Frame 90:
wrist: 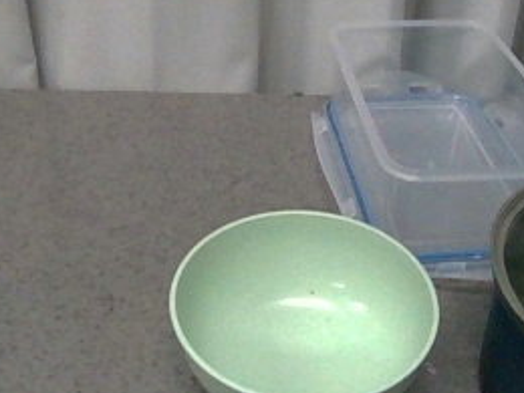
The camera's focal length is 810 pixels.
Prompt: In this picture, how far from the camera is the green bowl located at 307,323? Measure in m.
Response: 0.465 meters

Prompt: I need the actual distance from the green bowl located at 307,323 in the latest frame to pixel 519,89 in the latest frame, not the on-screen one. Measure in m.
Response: 0.258 meters

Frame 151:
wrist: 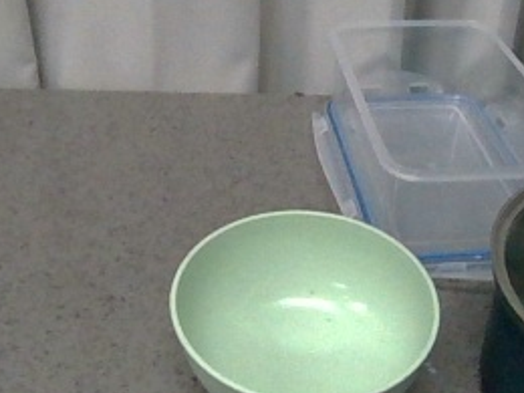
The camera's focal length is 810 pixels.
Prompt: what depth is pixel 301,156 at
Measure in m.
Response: 0.619 meters

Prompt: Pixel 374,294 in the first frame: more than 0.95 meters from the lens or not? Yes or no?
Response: No

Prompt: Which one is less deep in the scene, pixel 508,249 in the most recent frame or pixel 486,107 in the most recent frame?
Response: Pixel 508,249 in the most recent frame

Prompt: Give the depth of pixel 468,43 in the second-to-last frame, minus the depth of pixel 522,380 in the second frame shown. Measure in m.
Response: 0.288 meters

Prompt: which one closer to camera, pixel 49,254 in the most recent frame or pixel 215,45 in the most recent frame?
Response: Pixel 49,254 in the most recent frame

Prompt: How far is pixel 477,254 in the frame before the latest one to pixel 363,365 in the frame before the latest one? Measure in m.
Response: 0.120 meters

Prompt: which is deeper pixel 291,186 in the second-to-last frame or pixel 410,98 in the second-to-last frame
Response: Pixel 410,98 in the second-to-last frame

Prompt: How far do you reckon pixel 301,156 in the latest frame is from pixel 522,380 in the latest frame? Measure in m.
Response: 0.275 meters

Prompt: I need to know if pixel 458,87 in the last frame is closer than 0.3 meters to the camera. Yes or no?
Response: No

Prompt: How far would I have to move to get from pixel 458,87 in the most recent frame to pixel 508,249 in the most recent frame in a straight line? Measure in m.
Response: 0.312 meters

